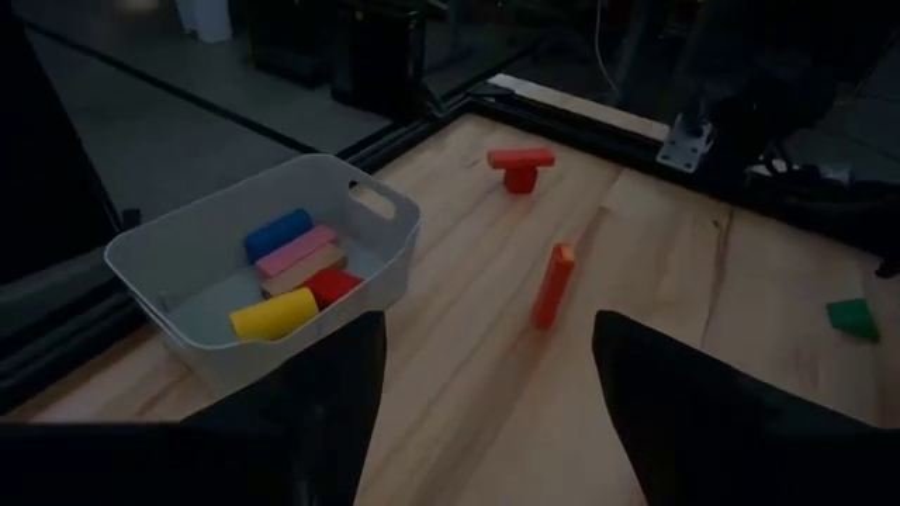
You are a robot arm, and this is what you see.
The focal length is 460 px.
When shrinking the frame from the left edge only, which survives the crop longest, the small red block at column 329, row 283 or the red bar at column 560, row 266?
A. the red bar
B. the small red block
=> A.
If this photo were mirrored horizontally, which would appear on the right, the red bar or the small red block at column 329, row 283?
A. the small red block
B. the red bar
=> A.
